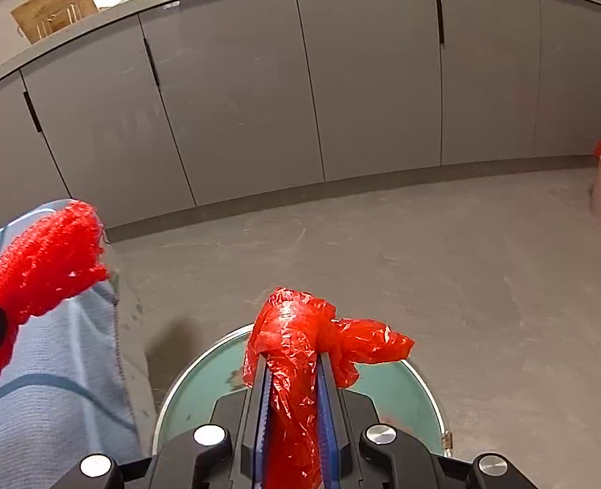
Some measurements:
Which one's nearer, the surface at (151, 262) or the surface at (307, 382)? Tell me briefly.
The surface at (307, 382), it seems.

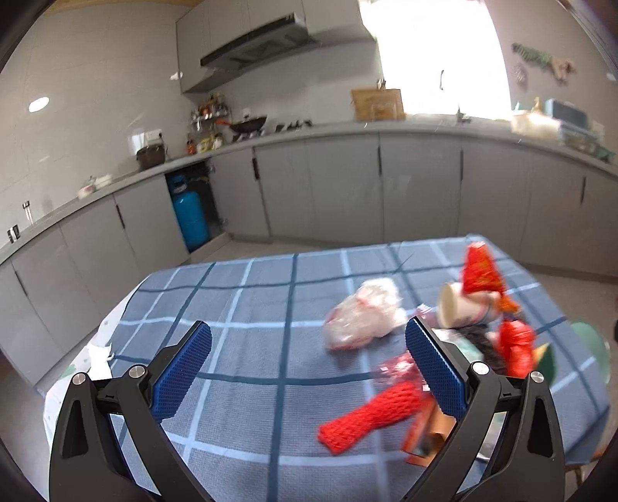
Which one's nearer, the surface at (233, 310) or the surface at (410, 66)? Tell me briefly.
The surface at (233, 310), it seems.

